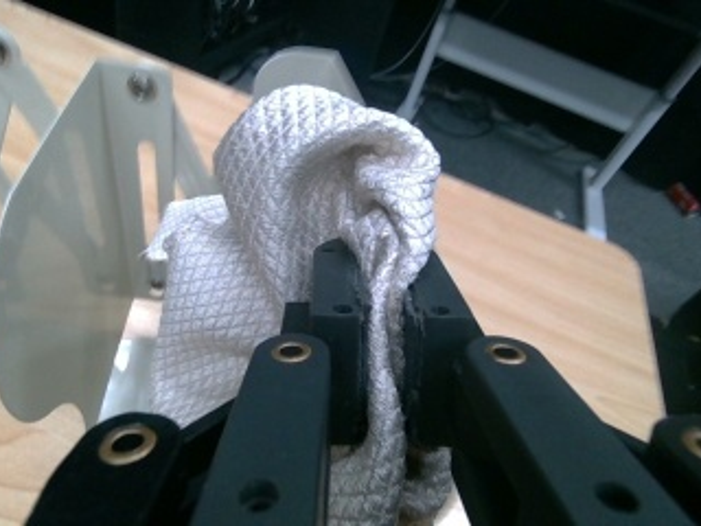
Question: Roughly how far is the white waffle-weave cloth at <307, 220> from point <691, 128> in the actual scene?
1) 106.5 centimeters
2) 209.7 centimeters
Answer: 2)

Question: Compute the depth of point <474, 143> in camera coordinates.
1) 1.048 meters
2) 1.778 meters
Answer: 2)

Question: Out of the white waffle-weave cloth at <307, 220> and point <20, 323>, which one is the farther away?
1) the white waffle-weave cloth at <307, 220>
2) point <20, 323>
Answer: 2)

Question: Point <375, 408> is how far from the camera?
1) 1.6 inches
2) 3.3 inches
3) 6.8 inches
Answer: 2)

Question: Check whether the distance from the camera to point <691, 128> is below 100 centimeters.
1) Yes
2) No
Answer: 2)

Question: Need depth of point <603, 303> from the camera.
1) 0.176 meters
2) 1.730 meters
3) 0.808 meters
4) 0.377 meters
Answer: 4)

